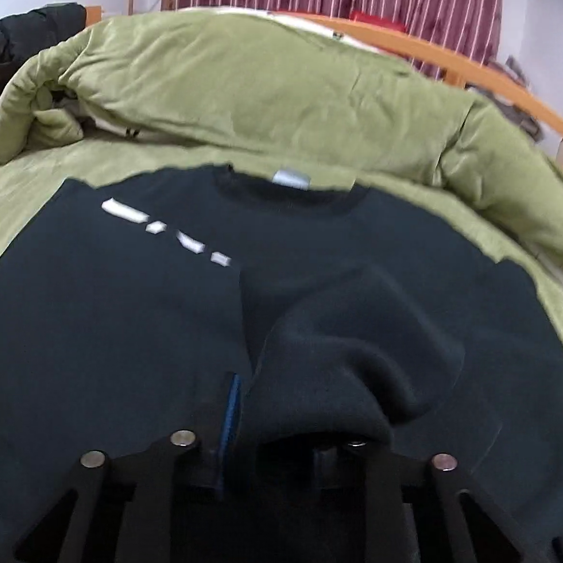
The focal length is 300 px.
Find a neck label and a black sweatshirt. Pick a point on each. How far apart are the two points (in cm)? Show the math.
Neck label: pixel (291, 179), depth ≈ 29.0 cm
Black sweatshirt: pixel (107, 344), depth ≈ 16.0 cm
Difference in the image plane ≈ 19.6 cm
Depth difference = 29.0 - 16.0 = 13.0 cm
Distance = √(difference in the image plane² + depth difference²) = √(19.6² + 13.0²) = 23.5 cm
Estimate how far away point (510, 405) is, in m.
0.150
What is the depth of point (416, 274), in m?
0.220
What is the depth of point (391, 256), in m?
0.231
